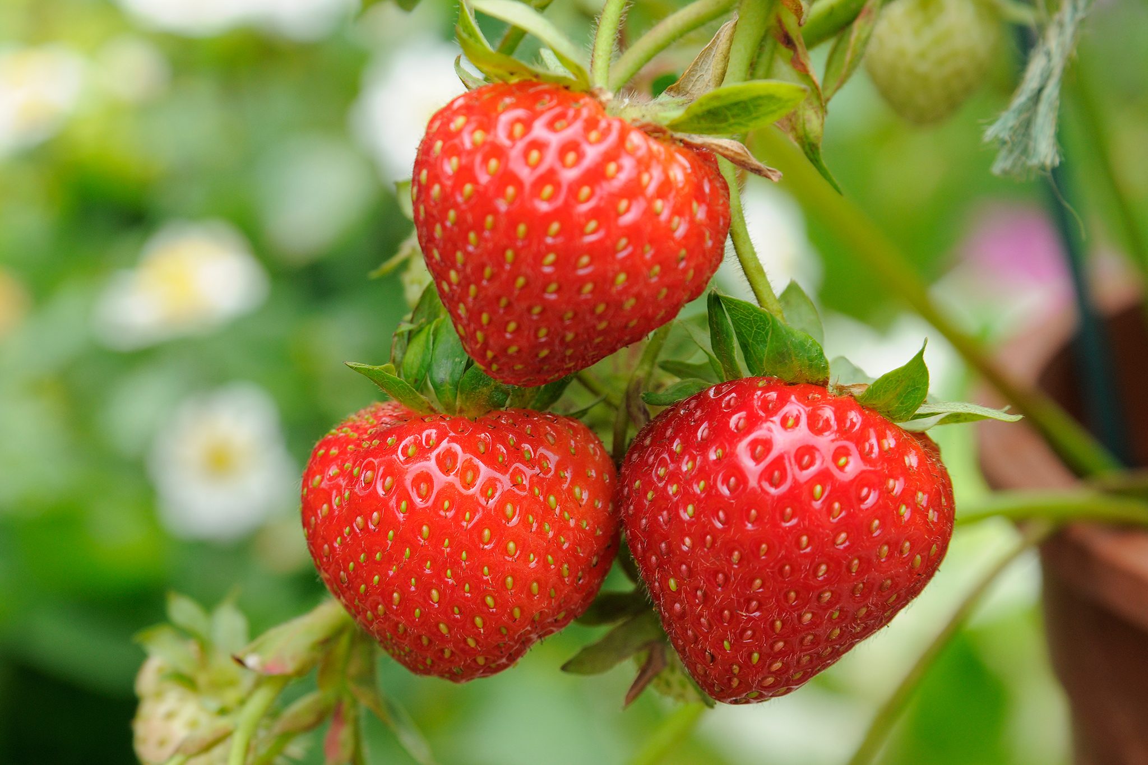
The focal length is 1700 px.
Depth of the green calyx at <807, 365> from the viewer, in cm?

17.9

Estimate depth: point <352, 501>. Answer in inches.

7.3

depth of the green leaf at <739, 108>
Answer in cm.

16.6

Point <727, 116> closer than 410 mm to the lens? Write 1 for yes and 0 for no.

1

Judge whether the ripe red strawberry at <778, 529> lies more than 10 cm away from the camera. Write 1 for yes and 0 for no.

1

